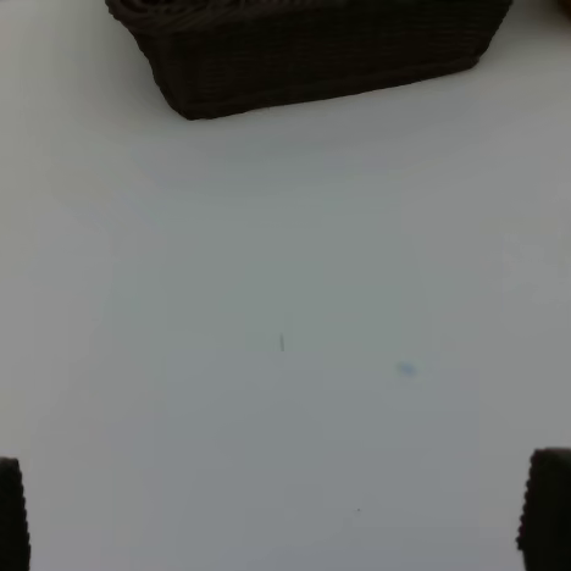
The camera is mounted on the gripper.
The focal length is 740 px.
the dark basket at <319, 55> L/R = right
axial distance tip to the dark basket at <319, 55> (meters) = 0.437
